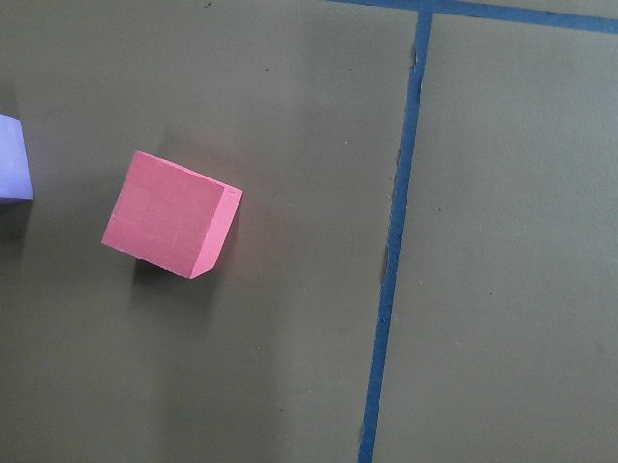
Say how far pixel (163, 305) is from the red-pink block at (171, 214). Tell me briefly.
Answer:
I'd say 95mm.
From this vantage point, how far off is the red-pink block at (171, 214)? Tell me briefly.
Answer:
Approximately 273mm.
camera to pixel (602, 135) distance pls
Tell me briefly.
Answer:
I'd estimate 322mm.
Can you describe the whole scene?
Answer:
A pink block sits on a dull gray surface, with part of a bluish-purple block visible at the left edge. A blue line runs down the surface to the right of the pink block and meets another blue line along the top. The area to the right of the long line is empty apart from small specks.
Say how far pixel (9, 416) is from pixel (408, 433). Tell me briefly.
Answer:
roughly 307mm
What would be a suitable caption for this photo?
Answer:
Two colored blocks rest on a gray surface marked with blue lines.
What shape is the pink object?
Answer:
A box-like block with flat faces
